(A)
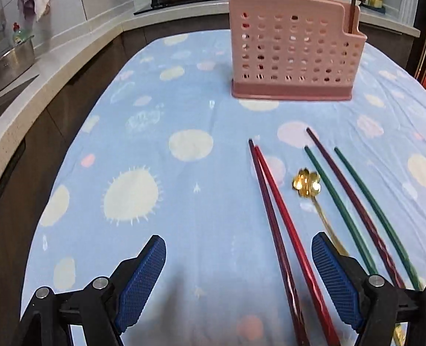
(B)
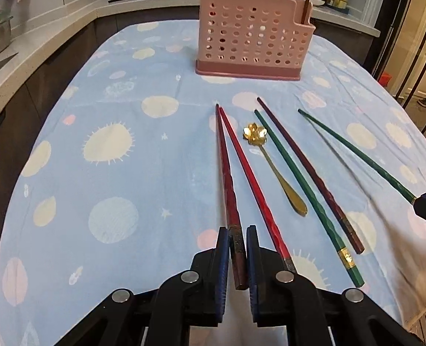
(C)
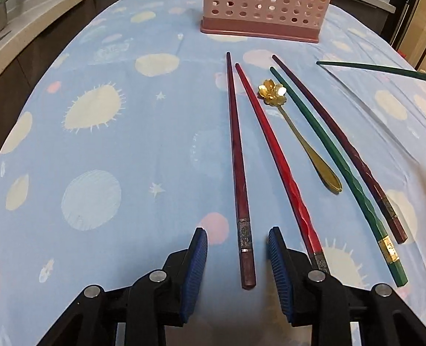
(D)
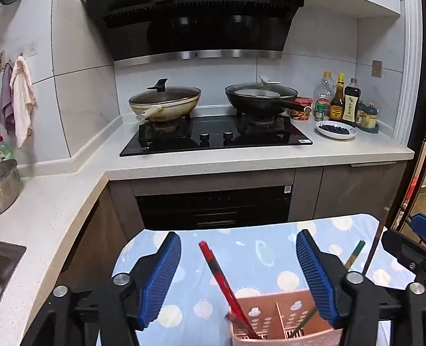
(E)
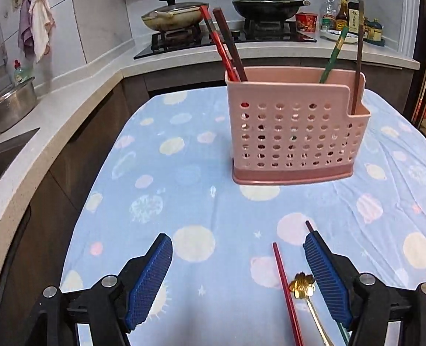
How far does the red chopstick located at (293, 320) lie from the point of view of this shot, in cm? 17.1 cm, roughly.
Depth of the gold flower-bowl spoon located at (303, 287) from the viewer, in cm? About 18.7 cm from the camera.
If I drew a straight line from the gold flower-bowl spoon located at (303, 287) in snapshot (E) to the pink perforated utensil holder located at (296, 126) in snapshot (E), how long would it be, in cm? 17.6 cm or so.
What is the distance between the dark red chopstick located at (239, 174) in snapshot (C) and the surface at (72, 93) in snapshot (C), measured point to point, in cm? About 20.2 cm, straight-line.
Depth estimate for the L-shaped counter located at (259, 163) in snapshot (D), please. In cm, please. The depth is 75.1 cm.
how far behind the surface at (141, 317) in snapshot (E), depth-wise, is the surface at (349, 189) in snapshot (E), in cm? That's about 20.4 cm.
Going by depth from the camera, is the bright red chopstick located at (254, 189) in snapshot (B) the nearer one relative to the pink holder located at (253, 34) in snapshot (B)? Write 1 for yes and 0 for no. 1
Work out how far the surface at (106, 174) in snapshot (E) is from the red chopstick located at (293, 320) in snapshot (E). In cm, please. Just about 35.2 cm.
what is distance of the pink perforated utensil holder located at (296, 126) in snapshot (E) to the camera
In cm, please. 24.7 cm.
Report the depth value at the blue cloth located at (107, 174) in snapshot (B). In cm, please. Somewhere near 21.4 cm.
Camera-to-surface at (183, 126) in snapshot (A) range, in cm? It's roughly 27.3 cm from the lens.
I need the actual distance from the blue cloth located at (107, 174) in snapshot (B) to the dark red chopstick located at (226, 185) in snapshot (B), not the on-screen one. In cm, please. My estimate is 12.1 cm.
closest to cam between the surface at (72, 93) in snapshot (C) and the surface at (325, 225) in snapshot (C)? The surface at (325, 225) in snapshot (C) is the nearer one.
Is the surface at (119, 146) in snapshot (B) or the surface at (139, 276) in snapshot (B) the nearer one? The surface at (139, 276) in snapshot (B) is closer.
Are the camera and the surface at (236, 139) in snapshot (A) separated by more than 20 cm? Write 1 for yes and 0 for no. 1
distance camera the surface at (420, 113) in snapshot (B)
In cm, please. 188.3 cm.
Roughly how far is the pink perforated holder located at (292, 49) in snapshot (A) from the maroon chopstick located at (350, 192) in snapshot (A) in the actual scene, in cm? They're about 18.4 cm apart.
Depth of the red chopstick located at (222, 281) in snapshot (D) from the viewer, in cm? Estimated at 22.1 cm.
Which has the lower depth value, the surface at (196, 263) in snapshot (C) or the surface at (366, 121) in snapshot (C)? the surface at (196, 263) in snapshot (C)
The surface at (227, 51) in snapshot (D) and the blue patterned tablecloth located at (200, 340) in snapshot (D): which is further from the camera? I'd go with the surface at (227, 51) in snapshot (D).
